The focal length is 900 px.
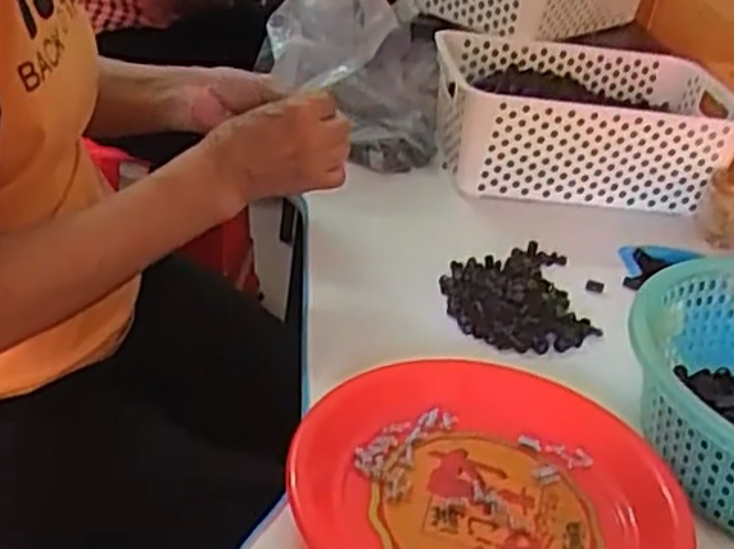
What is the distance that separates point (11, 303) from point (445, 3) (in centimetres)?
64.1

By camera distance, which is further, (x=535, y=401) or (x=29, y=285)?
(x=535, y=401)

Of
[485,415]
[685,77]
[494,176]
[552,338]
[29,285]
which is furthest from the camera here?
[685,77]

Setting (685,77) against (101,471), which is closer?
(101,471)

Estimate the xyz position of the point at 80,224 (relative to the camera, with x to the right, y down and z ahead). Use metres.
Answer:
(-0.186, -0.033, 0.584)

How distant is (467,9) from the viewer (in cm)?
100.5

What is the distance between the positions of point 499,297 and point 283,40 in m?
0.36

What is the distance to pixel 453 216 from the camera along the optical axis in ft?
2.84

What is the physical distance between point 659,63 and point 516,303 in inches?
16.14

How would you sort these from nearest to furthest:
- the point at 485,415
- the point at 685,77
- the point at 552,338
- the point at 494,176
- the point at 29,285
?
1. the point at 29,285
2. the point at 485,415
3. the point at 552,338
4. the point at 494,176
5. the point at 685,77

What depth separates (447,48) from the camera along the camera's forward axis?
93.3cm

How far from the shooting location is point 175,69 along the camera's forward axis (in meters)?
0.74

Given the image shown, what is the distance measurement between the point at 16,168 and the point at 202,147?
124mm

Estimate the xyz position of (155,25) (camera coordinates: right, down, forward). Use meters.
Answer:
(-0.290, -0.341, 1.231)

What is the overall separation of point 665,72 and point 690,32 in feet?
0.47

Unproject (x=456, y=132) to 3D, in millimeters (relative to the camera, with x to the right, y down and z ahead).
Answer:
(86, -137, 865)

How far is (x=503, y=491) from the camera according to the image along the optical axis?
0.54 meters

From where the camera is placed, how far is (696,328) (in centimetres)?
64.1

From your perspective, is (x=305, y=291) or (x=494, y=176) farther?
(x=494, y=176)

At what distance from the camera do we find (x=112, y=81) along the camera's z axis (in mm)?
766

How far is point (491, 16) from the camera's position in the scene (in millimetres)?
937

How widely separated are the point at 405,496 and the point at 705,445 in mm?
174

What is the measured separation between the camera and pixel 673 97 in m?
0.96
